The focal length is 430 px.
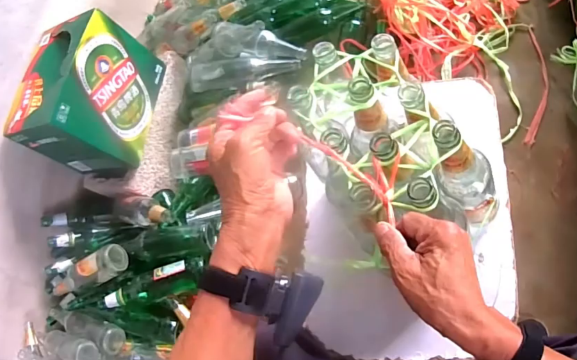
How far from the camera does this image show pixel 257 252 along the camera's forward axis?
1.142ft

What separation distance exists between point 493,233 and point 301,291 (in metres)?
0.356

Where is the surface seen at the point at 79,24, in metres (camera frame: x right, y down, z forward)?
(-0.454, -0.353, 0.816)

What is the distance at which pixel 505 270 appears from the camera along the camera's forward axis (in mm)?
553

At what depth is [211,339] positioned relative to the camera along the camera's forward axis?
32.1 cm

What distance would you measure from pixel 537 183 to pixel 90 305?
3.246 ft

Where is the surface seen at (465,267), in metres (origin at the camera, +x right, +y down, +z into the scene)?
(0.141, 0.068, 0.318)

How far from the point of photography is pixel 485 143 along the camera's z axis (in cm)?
60.4

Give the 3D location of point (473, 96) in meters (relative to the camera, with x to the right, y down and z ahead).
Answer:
(0.295, -0.143, 0.639)

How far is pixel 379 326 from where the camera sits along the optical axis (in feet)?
1.971

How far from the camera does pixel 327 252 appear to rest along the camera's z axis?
66.4 cm

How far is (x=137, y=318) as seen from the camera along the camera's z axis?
0.910 metres

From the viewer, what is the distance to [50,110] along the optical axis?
0.749 meters

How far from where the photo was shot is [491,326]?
290mm
